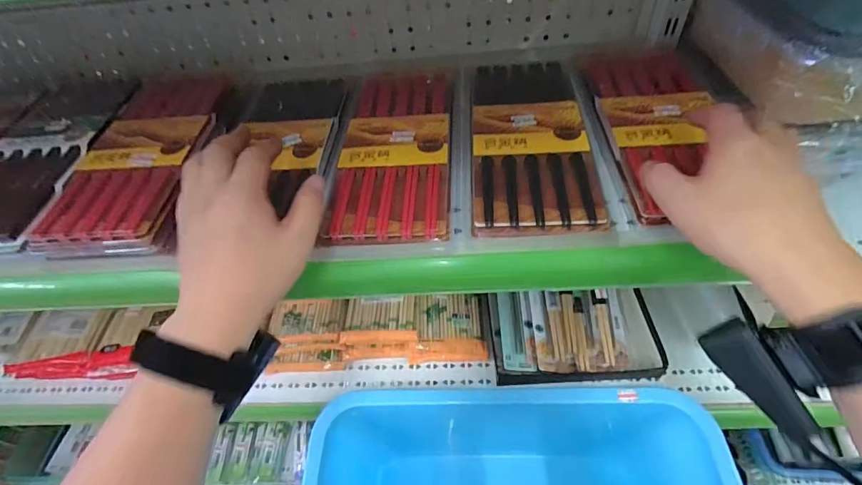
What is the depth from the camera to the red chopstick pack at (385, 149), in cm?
42.2
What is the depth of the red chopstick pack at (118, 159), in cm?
42.8
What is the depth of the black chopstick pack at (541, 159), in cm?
40.7
